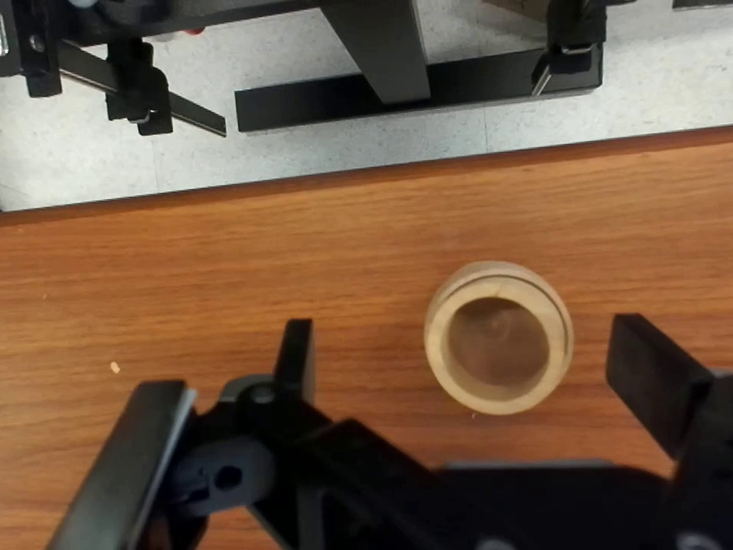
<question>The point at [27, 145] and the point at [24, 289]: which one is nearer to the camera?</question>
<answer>The point at [24, 289] is nearer the lens.</answer>
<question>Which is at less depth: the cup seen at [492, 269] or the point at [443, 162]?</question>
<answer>That's the cup seen at [492, 269].</answer>
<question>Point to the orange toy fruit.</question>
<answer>I can't tell, because I don't see any orange toy fruit.</answer>
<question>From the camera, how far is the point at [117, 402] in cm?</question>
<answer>About 26 cm from the camera.</answer>
